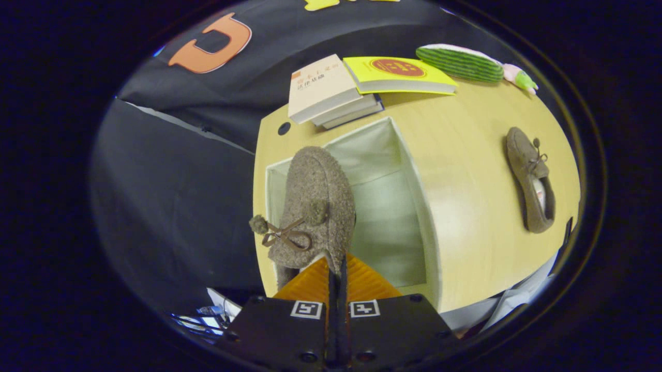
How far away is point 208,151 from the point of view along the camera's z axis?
63.4 cm

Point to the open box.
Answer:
(426,218)

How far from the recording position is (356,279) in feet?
0.313

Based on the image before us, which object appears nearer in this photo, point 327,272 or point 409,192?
point 327,272

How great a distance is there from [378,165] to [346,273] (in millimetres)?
214

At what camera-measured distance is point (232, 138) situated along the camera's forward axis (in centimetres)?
74.4

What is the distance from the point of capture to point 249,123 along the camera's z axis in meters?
0.677

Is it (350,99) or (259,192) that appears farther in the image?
(259,192)

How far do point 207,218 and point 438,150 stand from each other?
0.926 metres

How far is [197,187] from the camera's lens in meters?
0.581

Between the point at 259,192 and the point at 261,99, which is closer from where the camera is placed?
the point at 259,192

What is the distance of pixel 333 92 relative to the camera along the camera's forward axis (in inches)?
11.06

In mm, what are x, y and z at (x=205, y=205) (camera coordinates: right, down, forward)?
(-626, 95, 613)

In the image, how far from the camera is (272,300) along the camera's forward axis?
0.060 m

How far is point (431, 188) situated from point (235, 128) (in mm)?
875

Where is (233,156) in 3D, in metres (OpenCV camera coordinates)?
(-0.556, -0.200, 0.768)

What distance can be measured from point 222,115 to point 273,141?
1.341 feet

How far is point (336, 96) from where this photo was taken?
0.284 m
